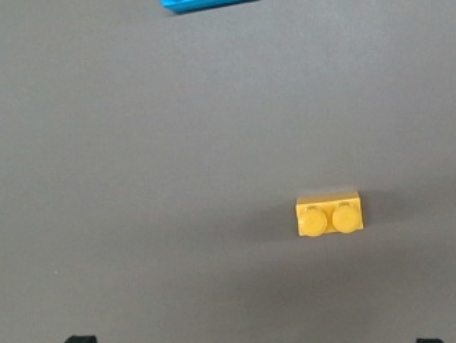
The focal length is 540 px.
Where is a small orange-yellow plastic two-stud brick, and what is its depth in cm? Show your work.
Location: (326, 214)
Opposite edges: (297, 217), (360, 211)
Size in pixels = √((360 - 297)² + (217 - 211)²) = 63 px
True size ≈ 6.0 cm
Distance = focal length · true size / size in pixels = 540 · 6.0 / 63 = 51.4 cm
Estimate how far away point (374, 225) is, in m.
0.555
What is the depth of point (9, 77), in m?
0.553
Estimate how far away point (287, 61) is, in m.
0.542
